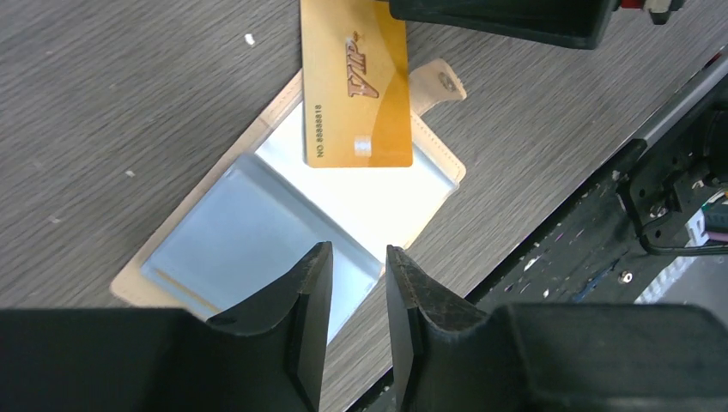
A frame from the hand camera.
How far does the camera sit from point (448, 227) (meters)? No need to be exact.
0.22 m
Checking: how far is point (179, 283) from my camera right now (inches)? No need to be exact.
6 in
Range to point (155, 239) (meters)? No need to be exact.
0.17 m
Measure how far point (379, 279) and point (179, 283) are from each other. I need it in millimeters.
104 mm
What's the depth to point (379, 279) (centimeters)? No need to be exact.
21 cm
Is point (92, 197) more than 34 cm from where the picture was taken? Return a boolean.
false
